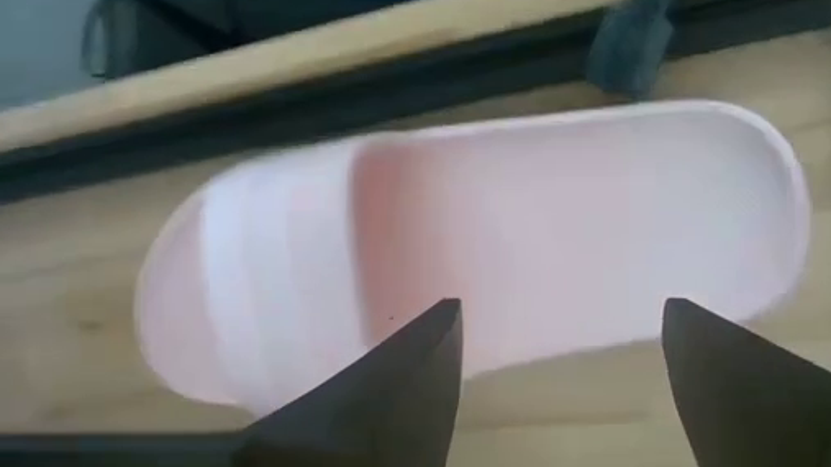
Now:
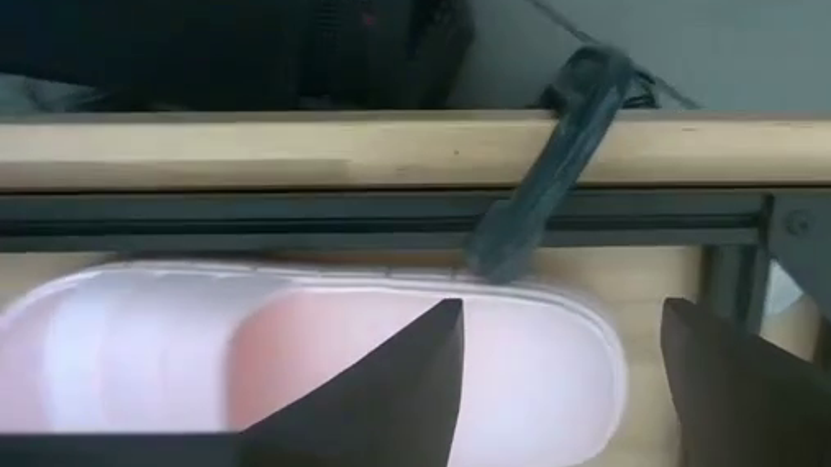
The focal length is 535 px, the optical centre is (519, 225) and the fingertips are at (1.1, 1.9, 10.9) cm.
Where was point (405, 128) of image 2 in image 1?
out of view
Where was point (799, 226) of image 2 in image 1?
out of view
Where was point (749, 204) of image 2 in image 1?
out of view
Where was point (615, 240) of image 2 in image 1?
[758, 29]
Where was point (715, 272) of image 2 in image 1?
out of view
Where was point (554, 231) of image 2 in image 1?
[683, 28]
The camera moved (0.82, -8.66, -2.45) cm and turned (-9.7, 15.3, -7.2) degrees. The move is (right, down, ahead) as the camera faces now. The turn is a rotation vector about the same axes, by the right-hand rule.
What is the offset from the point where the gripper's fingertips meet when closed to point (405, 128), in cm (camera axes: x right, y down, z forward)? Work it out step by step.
Same point in image 1: out of view, so can't triangulate
Depth by eye: about 20.2 cm
Right of the camera = (x - centre x) * depth / focal length = (405 - 519) * 20.2 / 535 = -4.3 cm
Down from the camera = (y - centre y) * depth / focal length = (128 - 225) * 20.2 / 535 = -3.7 cm
Offset = (right, down, depth) - fingertips = (-4.3, -3.7, 20.2) - (1.1, 1.9, 10.9) = (-5.4, -5.6, 9.3) cm
If I closed now, would that point be between the fingertips? no
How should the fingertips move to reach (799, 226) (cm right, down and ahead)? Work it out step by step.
Same point in image 1: out of view, so can't triangulate
Depth by eye: about 20.2 cm
Right of the camera = (x - centre x) * depth / focal length = (799 - 519) * 20.2 / 535 = 10.6 cm
Down from the camera = (y - centre y) * depth / focal length = (226 - 225) * 20.2 / 535 = 0.0 cm
Offset = (right, down, depth) - fingertips = (10.6, 0.0, 20.2) - (1.1, 1.9, 10.9) = (9.5, -1.9, 9.3) cm
If I closed now, would that point be between the fingertips? no
